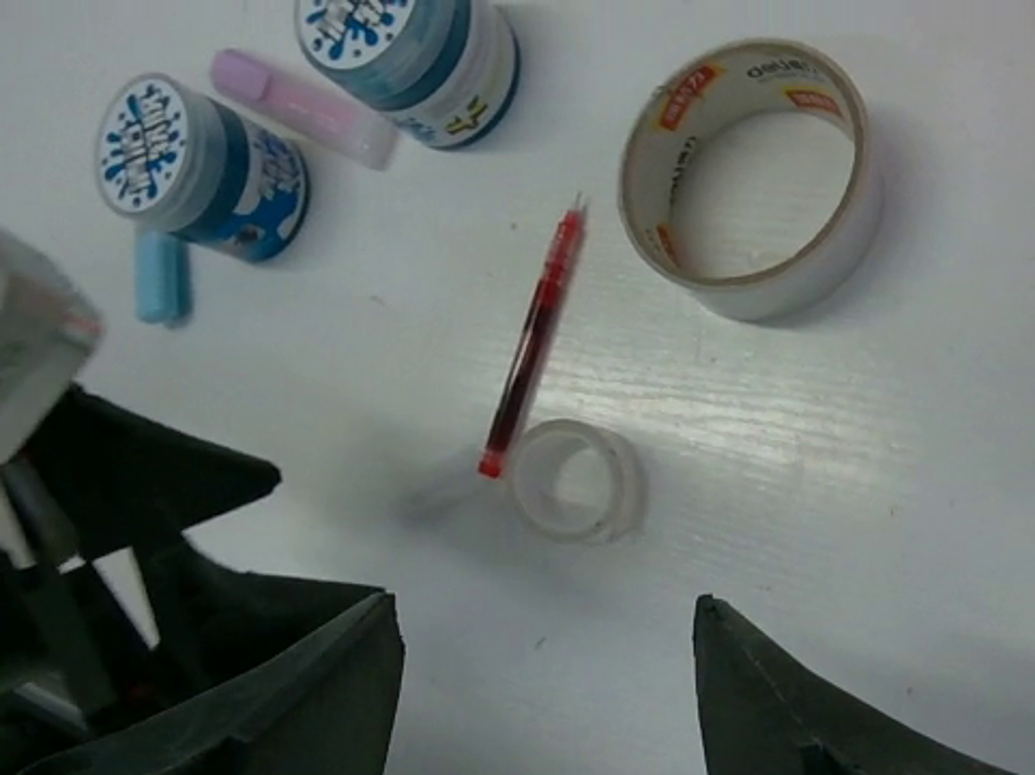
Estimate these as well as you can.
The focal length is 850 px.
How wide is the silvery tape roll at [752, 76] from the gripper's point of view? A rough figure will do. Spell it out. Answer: eight centimetres
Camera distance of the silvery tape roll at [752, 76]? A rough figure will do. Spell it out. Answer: twenty-nine centimetres
